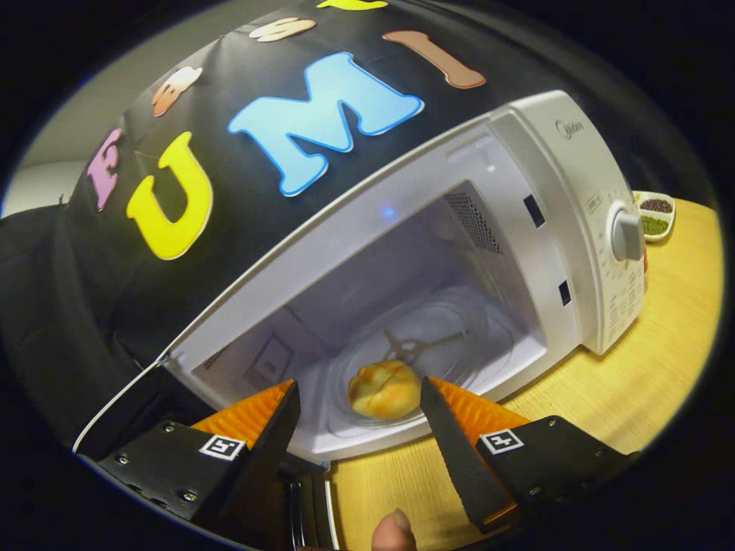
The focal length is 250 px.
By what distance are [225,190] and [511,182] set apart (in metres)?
0.526

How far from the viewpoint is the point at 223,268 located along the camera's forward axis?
495 millimetres

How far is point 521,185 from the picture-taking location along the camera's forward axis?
0.127 meters

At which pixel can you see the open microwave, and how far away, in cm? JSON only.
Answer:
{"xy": [552, 230], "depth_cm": 13.6}

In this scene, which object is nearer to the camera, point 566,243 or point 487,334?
point 566,243

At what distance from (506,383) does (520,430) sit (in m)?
0.132

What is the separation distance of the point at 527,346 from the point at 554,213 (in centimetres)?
13.8

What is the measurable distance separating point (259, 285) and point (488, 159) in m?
0.159

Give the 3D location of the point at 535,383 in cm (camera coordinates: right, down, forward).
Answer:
(16.8, 11.9, 18.4)

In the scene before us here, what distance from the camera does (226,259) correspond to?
0.490 meters

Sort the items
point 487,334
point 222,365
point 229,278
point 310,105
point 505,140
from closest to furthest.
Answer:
point 505,140, point 222,365, point 487,334, point 310,105, point 229,278

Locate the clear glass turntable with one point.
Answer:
(432,348)

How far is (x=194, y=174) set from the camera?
0.432 metres

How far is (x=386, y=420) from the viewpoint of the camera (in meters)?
0.199

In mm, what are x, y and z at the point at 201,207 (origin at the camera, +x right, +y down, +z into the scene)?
(-369, -182, 455)

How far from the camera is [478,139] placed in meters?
0.115

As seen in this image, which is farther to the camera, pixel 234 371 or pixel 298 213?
pixel 298 213

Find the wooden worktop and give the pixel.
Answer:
(627,383)

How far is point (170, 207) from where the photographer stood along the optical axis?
449mm

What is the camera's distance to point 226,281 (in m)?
0.503
